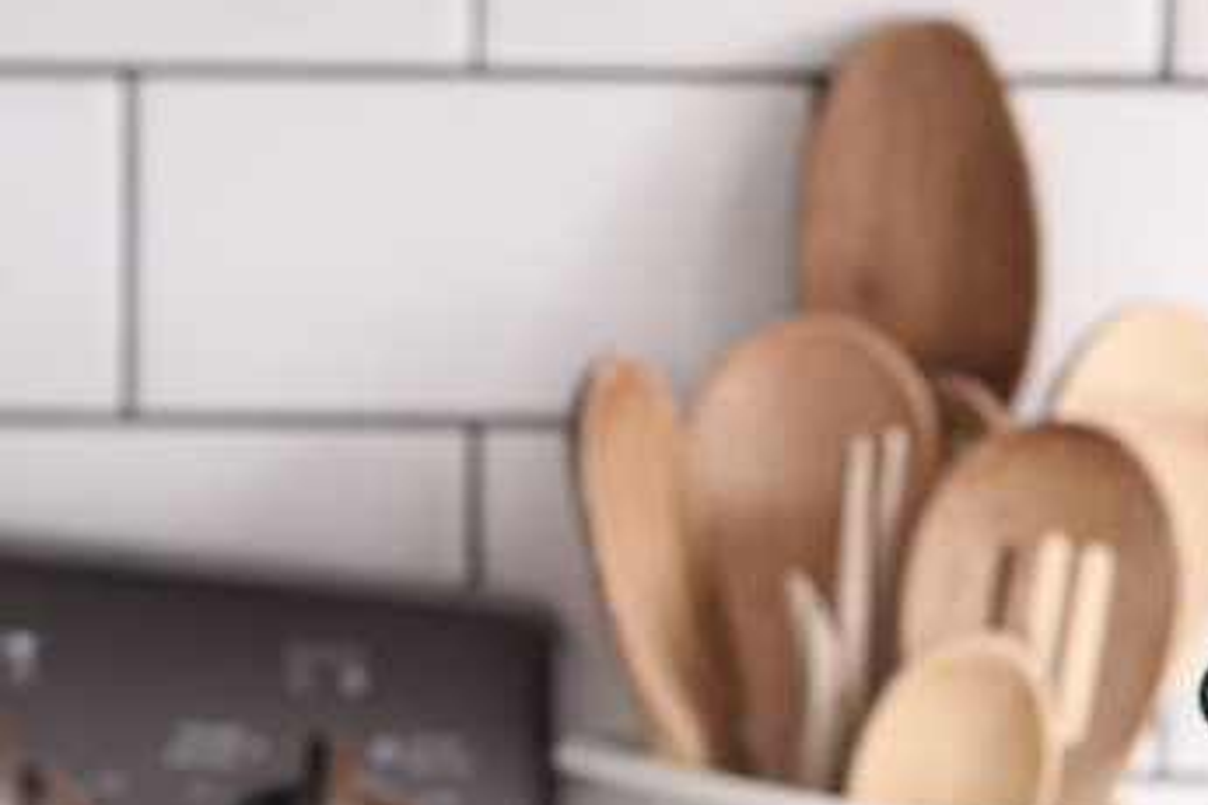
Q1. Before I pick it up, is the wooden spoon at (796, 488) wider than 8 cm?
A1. No

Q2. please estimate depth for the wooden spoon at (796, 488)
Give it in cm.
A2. About 113.3 cm from the camera.

